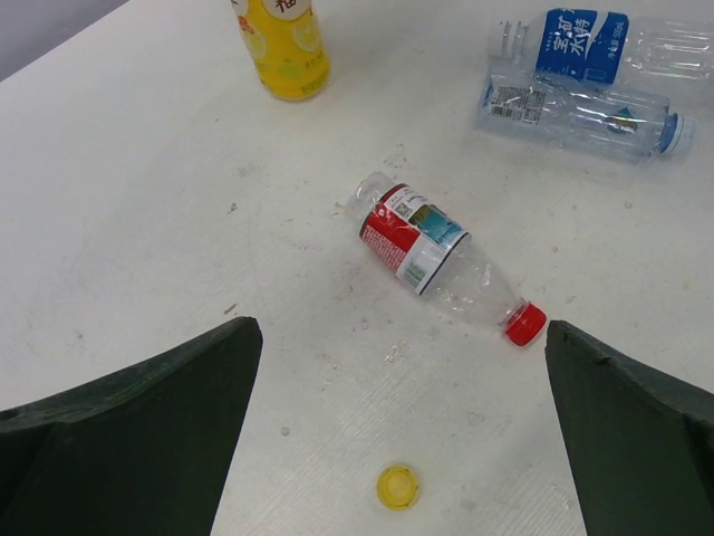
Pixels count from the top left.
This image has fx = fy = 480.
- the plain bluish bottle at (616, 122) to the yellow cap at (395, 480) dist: 34 cm.
